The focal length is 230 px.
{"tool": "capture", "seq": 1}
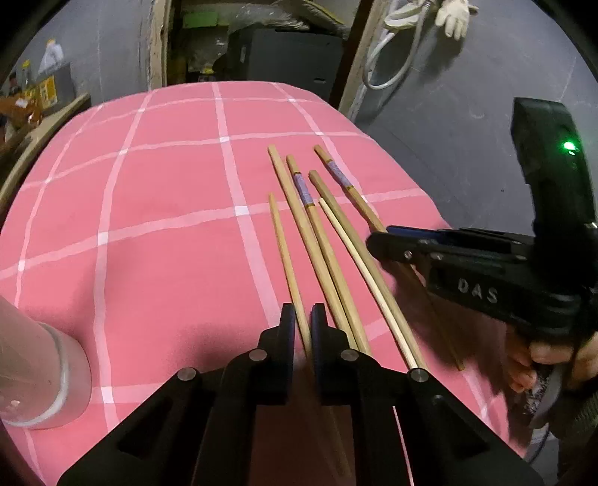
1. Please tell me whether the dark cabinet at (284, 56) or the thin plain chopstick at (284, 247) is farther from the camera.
dark cabinet
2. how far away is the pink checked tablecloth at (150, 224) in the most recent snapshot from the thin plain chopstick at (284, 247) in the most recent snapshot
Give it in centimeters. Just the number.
9.6
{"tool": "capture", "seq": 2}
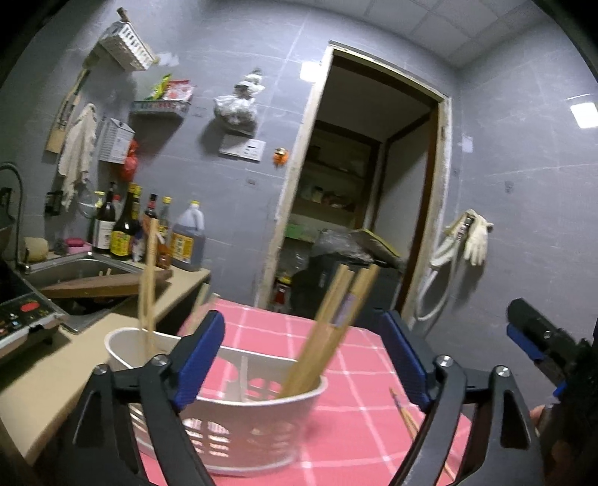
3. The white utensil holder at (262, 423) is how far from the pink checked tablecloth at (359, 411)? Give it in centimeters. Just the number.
22.4
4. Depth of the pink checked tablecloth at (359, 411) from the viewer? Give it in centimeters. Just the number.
28.3
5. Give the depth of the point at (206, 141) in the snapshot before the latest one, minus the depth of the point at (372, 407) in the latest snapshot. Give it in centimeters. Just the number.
-10.3
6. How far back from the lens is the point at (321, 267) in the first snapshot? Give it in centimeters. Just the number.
14.3
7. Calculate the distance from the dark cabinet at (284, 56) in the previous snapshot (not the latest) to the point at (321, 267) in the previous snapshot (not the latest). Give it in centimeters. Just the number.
112.6
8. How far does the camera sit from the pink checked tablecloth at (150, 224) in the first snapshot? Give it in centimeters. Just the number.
13.3
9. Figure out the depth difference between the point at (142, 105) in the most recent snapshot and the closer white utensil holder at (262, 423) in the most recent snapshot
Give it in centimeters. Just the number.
50.2
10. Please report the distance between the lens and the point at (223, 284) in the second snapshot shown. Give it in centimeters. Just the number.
88.5
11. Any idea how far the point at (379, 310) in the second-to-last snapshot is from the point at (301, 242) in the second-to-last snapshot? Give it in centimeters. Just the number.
6.8
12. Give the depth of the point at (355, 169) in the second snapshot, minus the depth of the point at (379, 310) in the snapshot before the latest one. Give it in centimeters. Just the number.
204.8
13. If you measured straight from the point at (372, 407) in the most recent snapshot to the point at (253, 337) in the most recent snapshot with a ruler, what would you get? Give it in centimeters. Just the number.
26.3
